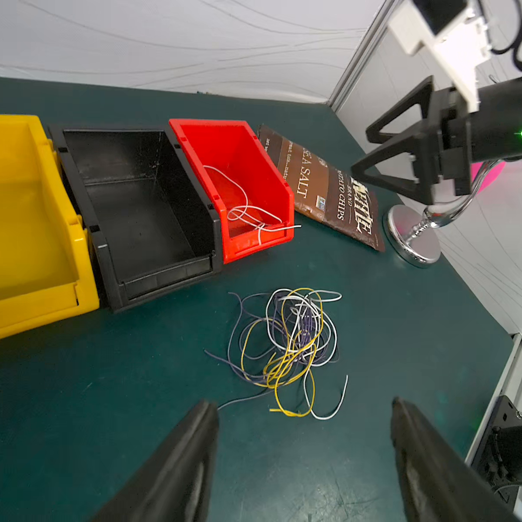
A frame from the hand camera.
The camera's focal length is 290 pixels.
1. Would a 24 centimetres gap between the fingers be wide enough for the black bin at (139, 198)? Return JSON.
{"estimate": true}
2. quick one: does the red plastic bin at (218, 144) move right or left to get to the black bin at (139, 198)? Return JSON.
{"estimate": "left"}
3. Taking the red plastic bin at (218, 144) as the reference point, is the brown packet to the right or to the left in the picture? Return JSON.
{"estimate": "right"}
